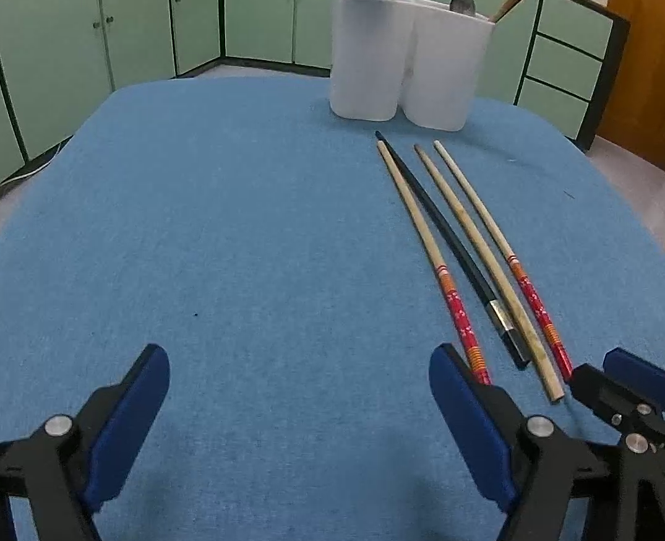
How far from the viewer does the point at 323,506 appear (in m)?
0.12

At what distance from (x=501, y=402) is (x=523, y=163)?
31.6cm

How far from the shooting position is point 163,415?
0.14 metres

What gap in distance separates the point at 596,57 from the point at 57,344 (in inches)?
80.78

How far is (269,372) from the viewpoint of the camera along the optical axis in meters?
0.16

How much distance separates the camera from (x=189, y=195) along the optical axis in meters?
0.24

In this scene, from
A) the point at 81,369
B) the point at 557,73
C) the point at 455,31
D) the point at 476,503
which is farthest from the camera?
the point at 557,73

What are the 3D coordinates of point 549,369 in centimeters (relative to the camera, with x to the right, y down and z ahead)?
(11.0, 5.0, 16.6)

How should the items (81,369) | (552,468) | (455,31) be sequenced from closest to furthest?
1. (552,468)
2. (81,369)
3. (455,31)

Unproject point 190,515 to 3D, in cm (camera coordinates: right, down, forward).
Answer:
(-5.0, 9.2, 11.3)

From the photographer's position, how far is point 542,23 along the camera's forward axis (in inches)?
49.92

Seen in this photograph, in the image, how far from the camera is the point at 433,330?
0.608 ft

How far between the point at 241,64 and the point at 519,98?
1.56 metres

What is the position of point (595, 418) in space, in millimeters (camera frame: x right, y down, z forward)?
(138, 77, 152)

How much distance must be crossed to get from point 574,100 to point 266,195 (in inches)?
74.40

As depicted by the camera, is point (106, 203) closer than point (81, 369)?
No

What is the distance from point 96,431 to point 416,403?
0.13m

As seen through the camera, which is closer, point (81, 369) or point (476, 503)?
point (476, 503)

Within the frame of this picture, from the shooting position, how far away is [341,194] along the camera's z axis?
0.26 metres

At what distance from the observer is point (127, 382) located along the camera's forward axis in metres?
0.09

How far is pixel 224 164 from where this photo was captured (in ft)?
0.89

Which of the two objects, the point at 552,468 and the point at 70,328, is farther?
the point at 70,328

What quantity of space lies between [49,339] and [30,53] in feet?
4.46
